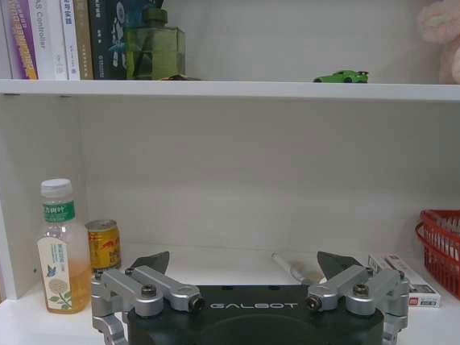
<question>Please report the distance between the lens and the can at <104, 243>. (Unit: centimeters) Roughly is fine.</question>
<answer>Approximately 59 centimeters</answer>
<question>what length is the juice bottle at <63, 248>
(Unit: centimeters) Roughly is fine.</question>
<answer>Approximately 21 centimeters</answer>
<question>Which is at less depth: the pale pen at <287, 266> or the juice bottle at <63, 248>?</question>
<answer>The juice bottle</answer>
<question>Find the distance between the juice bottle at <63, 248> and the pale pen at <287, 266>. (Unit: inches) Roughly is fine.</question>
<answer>Approximately 16 inches</answer>
